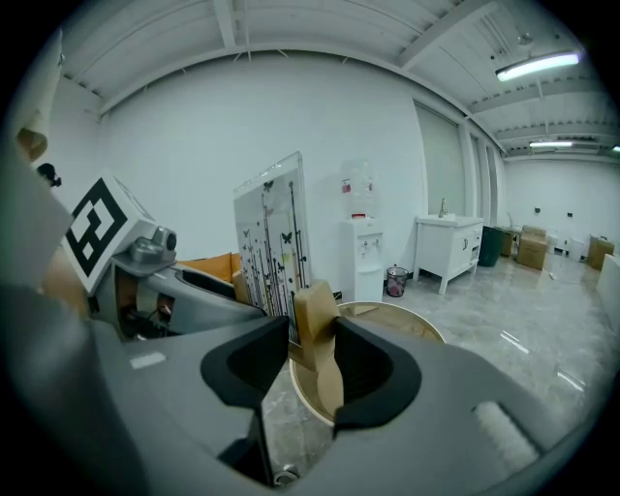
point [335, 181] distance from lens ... 48 inches
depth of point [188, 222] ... 40 inches
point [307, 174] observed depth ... 45 inches
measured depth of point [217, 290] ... 6 inches
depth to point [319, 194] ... 47 inches
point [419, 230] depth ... 56 inches
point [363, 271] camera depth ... 43 inches
